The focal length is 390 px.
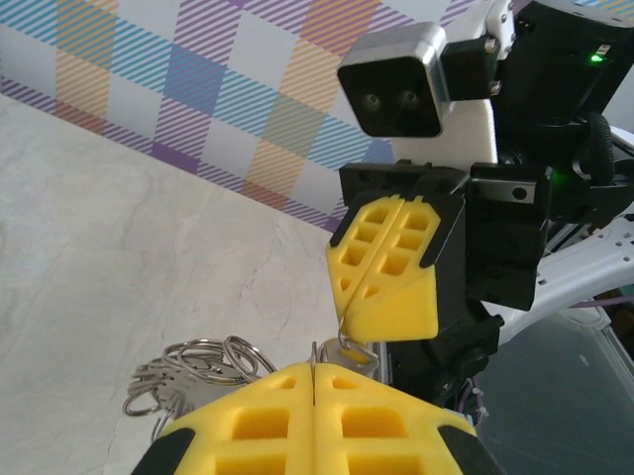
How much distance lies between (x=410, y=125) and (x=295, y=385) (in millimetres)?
132

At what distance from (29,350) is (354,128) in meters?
0.526

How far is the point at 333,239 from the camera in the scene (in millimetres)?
176

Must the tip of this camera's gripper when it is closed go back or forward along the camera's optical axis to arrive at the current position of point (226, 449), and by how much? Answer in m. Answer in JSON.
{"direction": "back", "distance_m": 0.034}

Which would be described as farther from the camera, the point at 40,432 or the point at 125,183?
the point at 125,183

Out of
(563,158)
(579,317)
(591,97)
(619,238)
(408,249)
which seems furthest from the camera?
(579,317)

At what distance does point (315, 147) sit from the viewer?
26.51 inches

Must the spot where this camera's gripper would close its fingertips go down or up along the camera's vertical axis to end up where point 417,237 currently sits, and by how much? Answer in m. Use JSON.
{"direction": "up", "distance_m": 0.036}

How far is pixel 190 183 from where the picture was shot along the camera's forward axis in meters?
0.625

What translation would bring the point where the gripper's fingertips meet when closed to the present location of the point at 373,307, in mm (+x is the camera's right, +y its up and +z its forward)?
(23, 9, 53)

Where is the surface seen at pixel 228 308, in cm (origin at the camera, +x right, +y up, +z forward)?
(-10.1, -8.5, 47.3)

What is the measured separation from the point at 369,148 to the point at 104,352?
0.494 meters

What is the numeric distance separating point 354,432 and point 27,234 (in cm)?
49.1

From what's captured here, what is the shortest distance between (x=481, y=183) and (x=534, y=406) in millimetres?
531

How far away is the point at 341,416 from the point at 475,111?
0.493 feet

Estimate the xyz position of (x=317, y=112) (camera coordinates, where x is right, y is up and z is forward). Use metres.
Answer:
(0.010, 0.208, 0.638)

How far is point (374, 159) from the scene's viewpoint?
67.6cm

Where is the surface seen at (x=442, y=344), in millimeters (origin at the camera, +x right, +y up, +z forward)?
(137, -111, 405)

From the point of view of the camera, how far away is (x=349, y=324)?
5.87 inches

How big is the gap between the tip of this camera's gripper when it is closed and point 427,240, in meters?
0.085

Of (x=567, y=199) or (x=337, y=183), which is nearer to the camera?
(x=567, y=199)

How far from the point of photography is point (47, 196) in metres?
0.484

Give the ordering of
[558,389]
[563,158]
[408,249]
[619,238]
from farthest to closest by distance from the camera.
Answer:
[558,389], [619,238], [563,158], [408,249]

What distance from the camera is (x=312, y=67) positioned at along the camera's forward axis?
598 millimetres

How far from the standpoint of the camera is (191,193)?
609 mm

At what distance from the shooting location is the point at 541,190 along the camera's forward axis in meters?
0.169

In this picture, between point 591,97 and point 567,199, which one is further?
point 567,199
